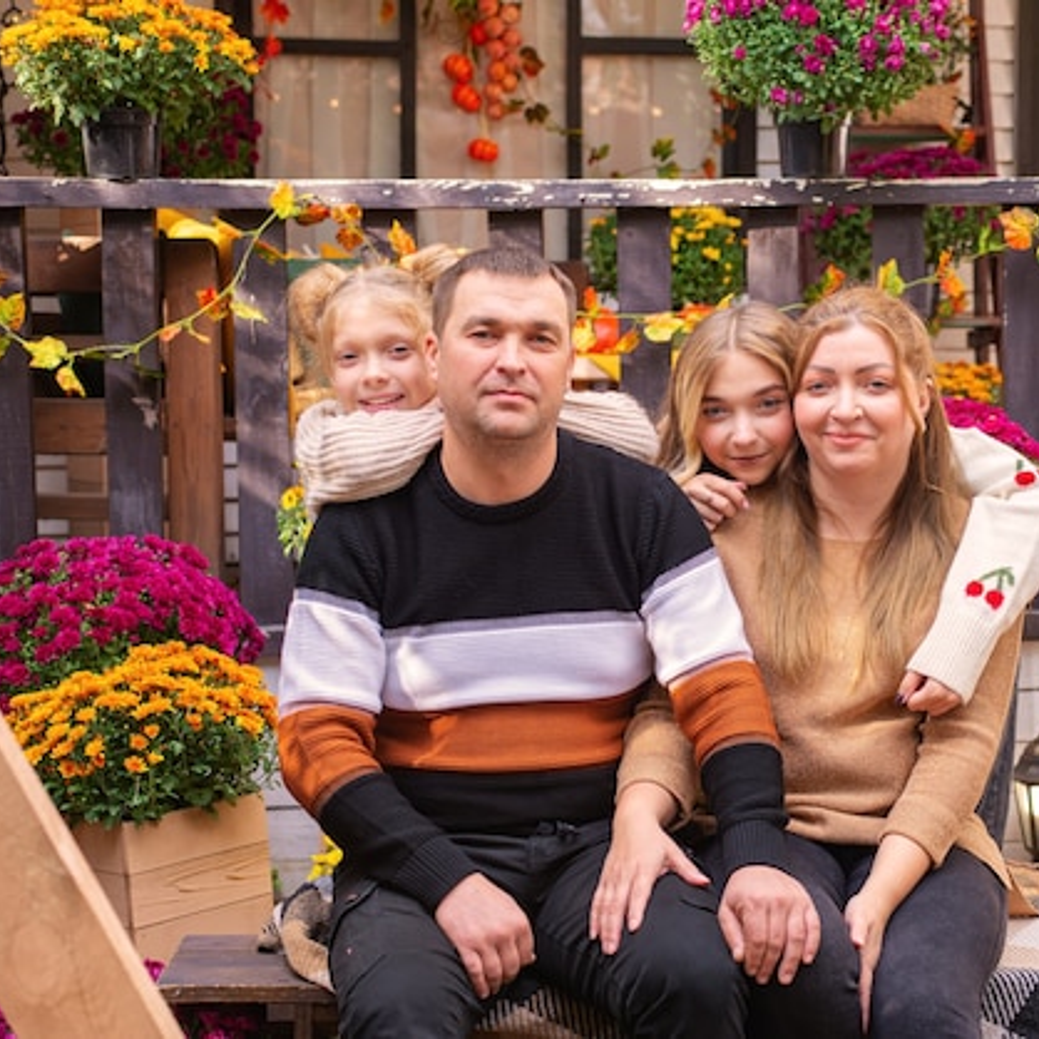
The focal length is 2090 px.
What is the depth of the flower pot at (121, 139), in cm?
465.2
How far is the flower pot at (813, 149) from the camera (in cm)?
471.9
